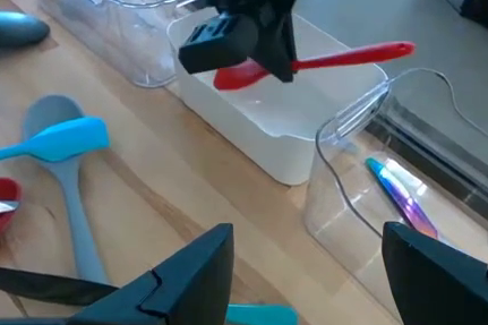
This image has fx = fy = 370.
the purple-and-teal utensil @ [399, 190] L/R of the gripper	right
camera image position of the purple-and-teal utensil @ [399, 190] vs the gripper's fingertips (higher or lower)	higher
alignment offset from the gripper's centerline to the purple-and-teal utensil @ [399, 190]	right by 0.110 m, down by 0.089 m
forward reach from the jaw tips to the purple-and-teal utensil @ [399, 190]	0.254 m
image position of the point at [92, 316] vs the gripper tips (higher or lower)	lower
